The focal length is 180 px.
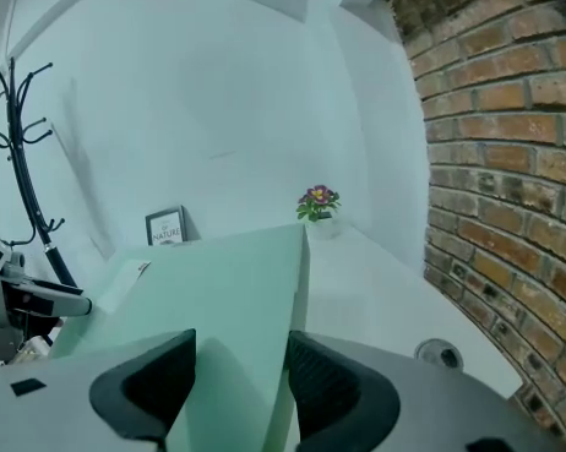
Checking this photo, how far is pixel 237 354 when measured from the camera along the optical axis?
91 mm

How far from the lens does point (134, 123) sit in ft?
1.50

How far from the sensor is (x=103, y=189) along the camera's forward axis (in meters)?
0.49

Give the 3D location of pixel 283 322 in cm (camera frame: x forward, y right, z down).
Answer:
(10.0, 0.2, 5.6)

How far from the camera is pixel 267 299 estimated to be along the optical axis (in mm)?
107

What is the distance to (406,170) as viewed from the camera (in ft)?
1.59

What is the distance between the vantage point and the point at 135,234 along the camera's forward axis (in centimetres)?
55.7

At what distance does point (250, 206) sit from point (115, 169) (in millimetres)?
512

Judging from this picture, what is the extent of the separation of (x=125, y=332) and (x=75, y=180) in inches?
32.27

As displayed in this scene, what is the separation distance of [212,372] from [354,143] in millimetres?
563

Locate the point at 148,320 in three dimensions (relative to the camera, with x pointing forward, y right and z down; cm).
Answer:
(10.7, -10.0, 7.2)

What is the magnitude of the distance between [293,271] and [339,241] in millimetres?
429

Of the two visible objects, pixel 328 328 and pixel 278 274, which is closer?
pixel 278 274

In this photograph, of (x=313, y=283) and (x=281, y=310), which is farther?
(x=313, y=283)

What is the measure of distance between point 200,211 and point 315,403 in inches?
23.94

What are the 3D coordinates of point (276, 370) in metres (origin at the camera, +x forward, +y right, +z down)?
(0.085, 0.000, 0.079)

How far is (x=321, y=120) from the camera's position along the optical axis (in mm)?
560

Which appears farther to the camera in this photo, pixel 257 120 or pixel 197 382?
pixel 257 120

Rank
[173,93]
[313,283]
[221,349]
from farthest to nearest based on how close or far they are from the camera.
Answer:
[173,93] > [313,283] > [221,349]

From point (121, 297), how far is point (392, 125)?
641mm

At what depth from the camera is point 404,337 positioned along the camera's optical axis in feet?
0.72

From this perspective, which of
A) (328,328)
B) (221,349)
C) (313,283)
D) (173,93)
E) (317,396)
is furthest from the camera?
(173,93)

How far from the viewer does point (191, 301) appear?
4.49 inches
